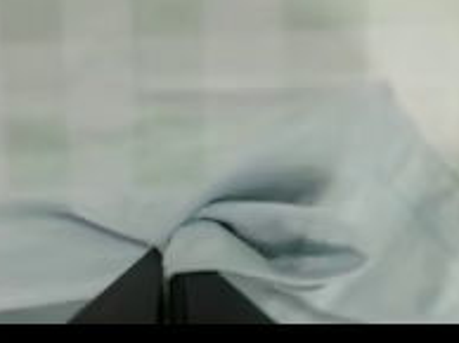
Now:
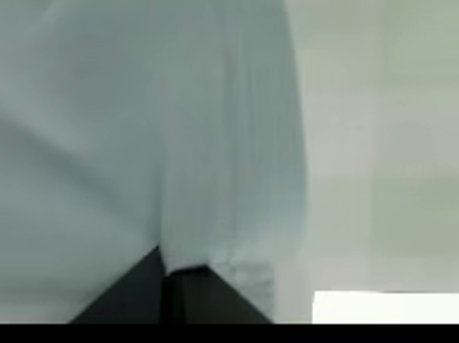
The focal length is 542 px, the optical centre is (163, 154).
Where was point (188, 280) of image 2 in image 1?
on the gripper
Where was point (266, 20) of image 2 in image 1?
out of view
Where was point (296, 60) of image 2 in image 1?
out of view
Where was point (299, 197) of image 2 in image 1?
out of view
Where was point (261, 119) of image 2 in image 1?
out of view
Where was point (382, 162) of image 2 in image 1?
out of view
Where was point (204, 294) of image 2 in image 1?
on the gripper
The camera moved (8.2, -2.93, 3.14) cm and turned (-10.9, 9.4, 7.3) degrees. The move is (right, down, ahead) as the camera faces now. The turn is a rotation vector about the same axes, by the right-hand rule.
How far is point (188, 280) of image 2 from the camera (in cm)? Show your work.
In image 1: it moves with the camera, so can't triangulate
Estimated depth ≈ 16.0 cm
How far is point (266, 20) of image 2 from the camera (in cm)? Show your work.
In image 1: out of view, so can't triangulate
Estimated depth ≈ 23.1 cm
